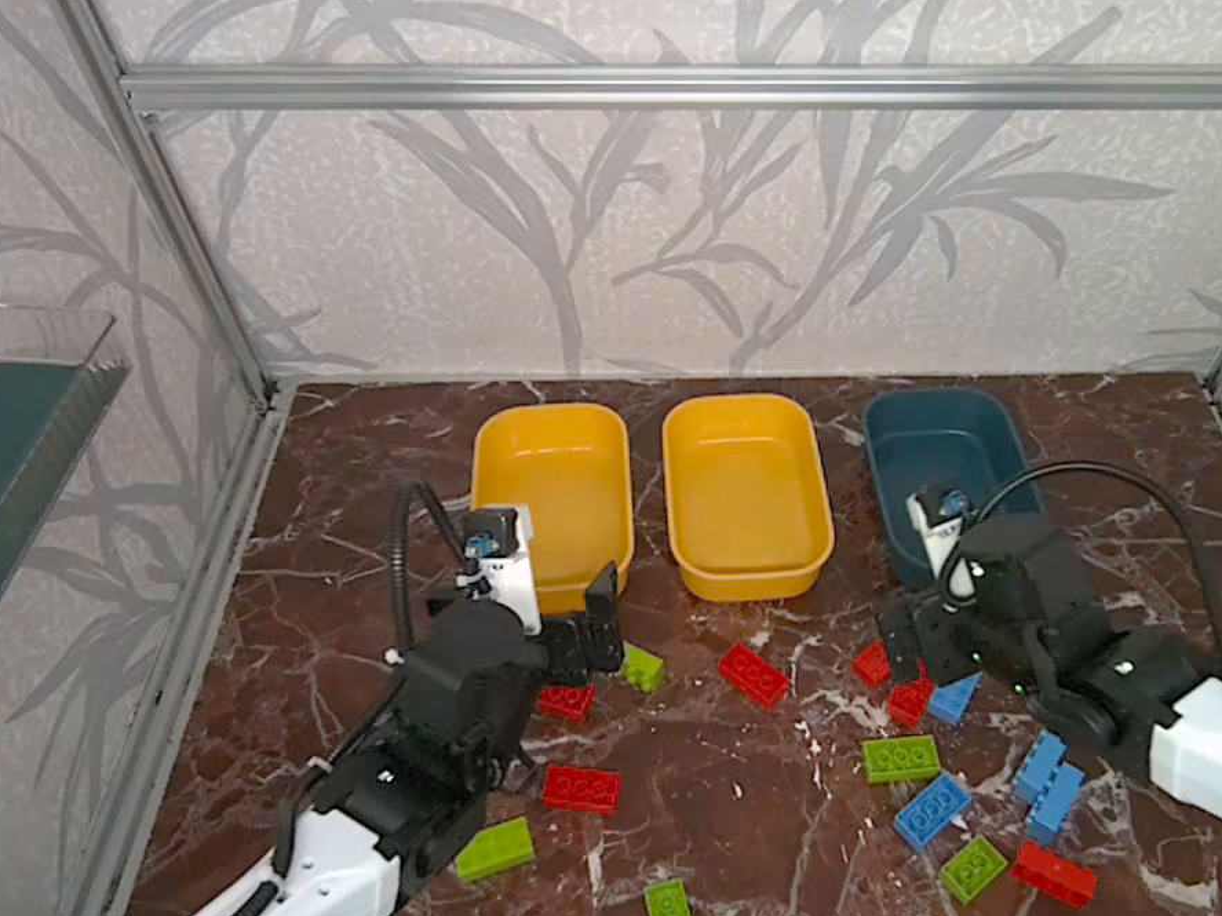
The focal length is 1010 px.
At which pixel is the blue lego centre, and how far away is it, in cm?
(933, 809), 88.3 cm
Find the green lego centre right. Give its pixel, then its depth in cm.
(887, 762), 90.9 cm
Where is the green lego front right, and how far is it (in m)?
(978, 867), 0.851 m
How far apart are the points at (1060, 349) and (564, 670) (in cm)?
80.8
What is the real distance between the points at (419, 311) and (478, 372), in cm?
11.1
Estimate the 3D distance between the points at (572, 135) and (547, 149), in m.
0.03
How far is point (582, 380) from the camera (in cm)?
125.7
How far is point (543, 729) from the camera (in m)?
0.95
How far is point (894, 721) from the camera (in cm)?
94.8
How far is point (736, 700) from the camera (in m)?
0.96
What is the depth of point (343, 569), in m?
1.06
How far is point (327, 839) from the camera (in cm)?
55.6
